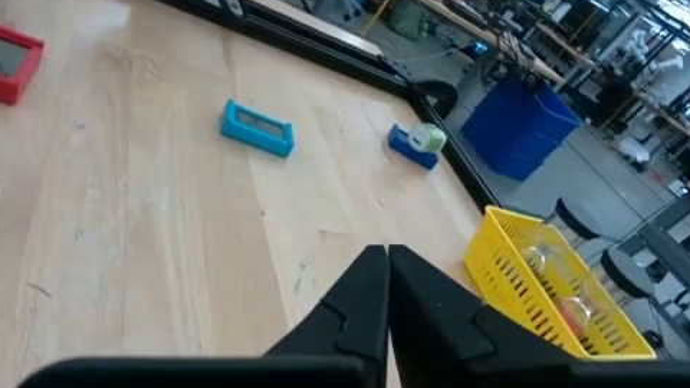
depth at the point at (78, 183)	276 millimeters
the point at (260, 381) z-depth	35 millimeters
distance from camera to the point at (6, 280)	215 millimeters
the point at (364, 72) depth estimate	653 millimeters
distance from the point at (430, 36) to the point at (99, 203)	3851 millimeters
